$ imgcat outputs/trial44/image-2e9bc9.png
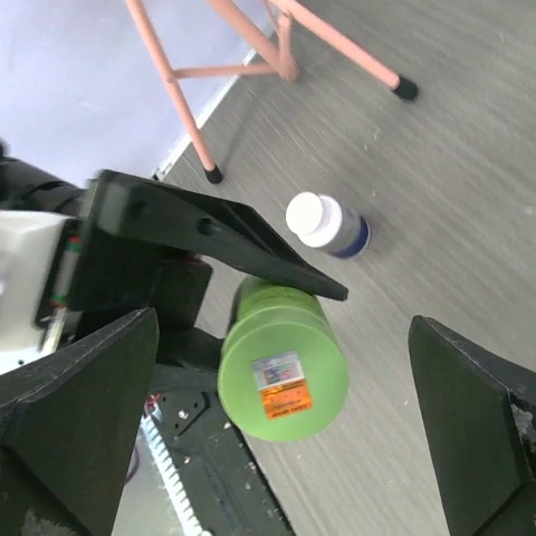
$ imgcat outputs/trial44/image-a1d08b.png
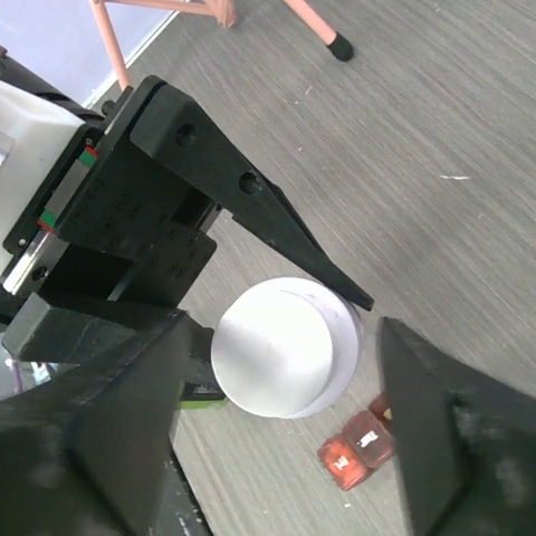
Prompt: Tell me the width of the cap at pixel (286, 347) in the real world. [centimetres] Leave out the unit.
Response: 4

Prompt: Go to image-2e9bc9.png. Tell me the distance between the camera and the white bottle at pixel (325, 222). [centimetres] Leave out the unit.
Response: 44

